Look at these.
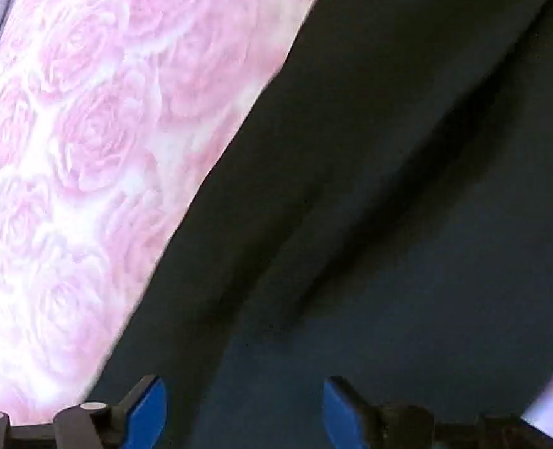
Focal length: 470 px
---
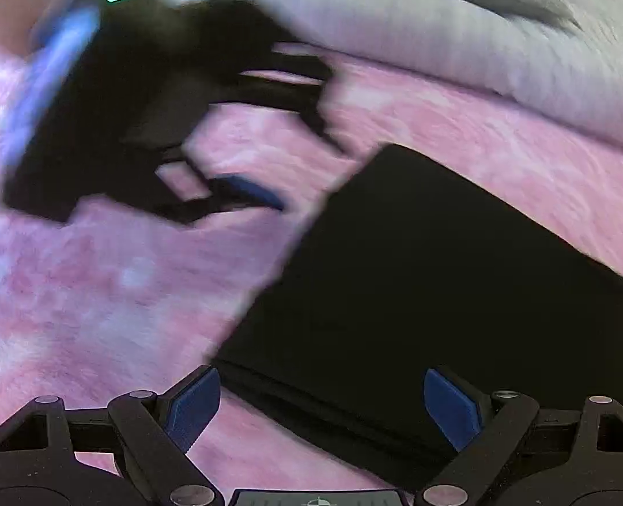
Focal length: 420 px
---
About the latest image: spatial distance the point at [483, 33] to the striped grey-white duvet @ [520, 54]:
5.7 cm
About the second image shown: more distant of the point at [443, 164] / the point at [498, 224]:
the point at [443, 164]
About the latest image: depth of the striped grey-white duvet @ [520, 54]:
47.6 cm
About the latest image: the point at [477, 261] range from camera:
27.7 cm
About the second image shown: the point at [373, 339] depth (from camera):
22.8 cm
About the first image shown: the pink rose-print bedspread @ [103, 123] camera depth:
36.9 cm
